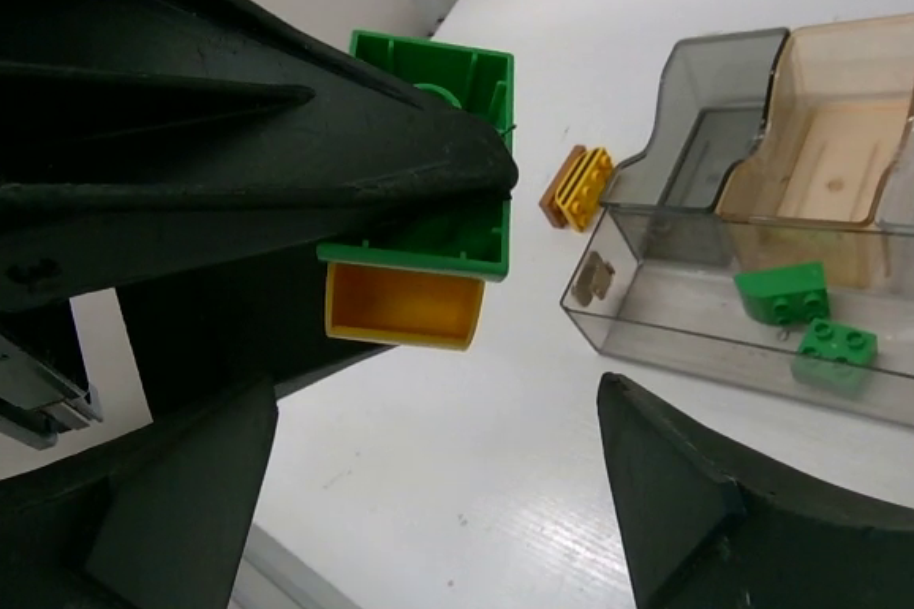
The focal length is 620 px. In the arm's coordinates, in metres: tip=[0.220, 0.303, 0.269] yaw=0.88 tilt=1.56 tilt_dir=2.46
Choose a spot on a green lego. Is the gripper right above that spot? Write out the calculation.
Green lego: at (783, 295)
Going straight down, the gripper lands at: (433, 390)
Error right in the image ≈ 0.086 m
Error up in the image ≈ 0.150 m
Image right, in the arm's axes = (cos(yaw), sin(yaw)) = (cos(0.88), sin(0.88)) = (0.637, 0.771)
Image up, in the arm's axes = (-sin(yaw), cos(yaw)) = (-0.771, 0.637)
Move = error right × image right + error up × image up = 0.086 × (0.637, 0.771) + 0.150 × (-0.771, 0.637) = (-0.061, 0.162) m
Goal = tip + move = (0.220, 0.303) + (-0.061, 0.162) = (0.159, 0.465) m
Length of the move = √((-0.061)² + 0.162²) = 0.173 m
Lined up (within 0.02 m)? 0.173 ≥ 0.02, so no
